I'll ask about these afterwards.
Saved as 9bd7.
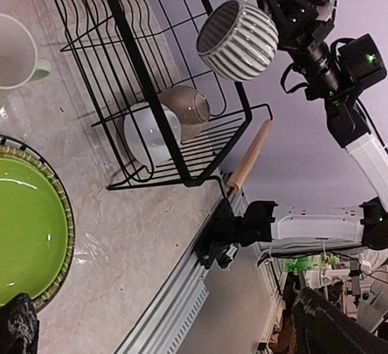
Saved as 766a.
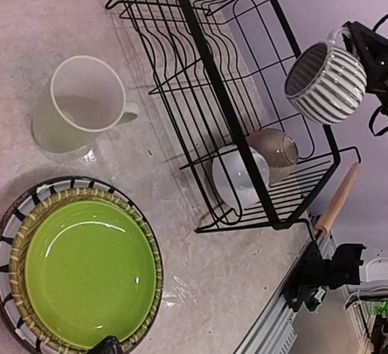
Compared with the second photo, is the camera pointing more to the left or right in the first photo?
right

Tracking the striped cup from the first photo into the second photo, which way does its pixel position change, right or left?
right

